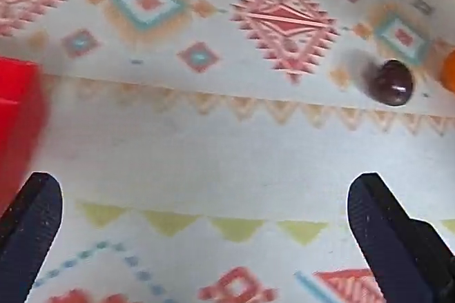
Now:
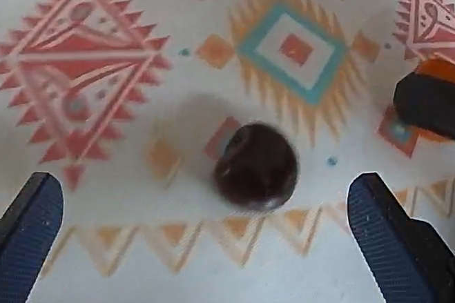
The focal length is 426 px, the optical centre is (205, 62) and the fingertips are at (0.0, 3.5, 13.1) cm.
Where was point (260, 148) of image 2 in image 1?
[397, 71]
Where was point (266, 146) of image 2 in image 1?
[400, 71]
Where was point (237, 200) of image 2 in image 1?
[381, 101]
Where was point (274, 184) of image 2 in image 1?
[404, 88]
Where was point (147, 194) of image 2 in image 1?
[334, 91]
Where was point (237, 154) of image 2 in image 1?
[385, 72]
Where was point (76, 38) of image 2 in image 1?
[283, 10]
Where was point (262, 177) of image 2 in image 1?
[399, 83]
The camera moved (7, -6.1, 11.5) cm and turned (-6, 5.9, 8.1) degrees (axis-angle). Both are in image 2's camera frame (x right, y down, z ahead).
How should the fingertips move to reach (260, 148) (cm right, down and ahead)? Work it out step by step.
Match in image 1: (397, 71)
Lens distortion: significant, but it mostly cancels in the depth
With the camera's turn undone = (397, 71) rotated by (6, -5.9, -8.1) degrees = (344, 4)
Shift in y = 4 - 148 = -144 px
Pixels from centre = 4 - 62 = -58 px
Depth = (focal length · move down - pixels from centre · move ahead) / shift = (426 · (-6.1) - (-58) · 11.5) / (-144) = (-2598.6 - (-667)) / (-144) = -1931.6 / (-144) = 13.4 cm
Right of the camera = (x - centre x) · depth / focal length = (260 - 205) · 13.4 / 426 = 1.7 cm
Down from the camera = (y - centre y) · depth / focal length = (148 - 62) · 13.4 / 426 = 2.7 cm
From the fingertips = (right, down, depth) - fingertips = (1.7, 2.7, 13.4) - (0.0, 3.5, 13.1) = (1.7, -0.8, 0.3) cm
If I closed now, would that point be between the fingertips? maybe
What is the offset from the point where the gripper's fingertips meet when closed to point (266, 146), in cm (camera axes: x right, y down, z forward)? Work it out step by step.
Match in image 1: (400, 71)
Lens distortion: significant, but it mostly cancels in the depth
With the camera's turn undone = (400, 71) rotated by (6, -5.9, -8.1) degrees = (347, 3)
Shift in y = 3 - 146 = -143 px
Pixels from centre = 3 - 62 = -59 px
Depth = (focal length · move down - pixels from centre · move ahead) / shift = (426 · (-6.1) - (-59) · 11.5) / (-143) = (-2598.6 - (-678.5)) / (-143) = -1920.1 / (-143) = 13.4 cm
Right of the camera = (x - centre x) · depth / focal length = (266 - 205) · 13.4 / 426 = 1.9 cm
Down from the camera = (y - centre y) · depth / focal length = (146 - 62) · 13.4 / 426 = 2.6 cm
From the fingertips = (right, down, depth) - fingertips = (1.9, 2.6, 13.4) - (0.0, 3.5, 13.1) = (1.9, -0.9, 0.3) cm
If I closed now, would that point be between the fingertips? maybe
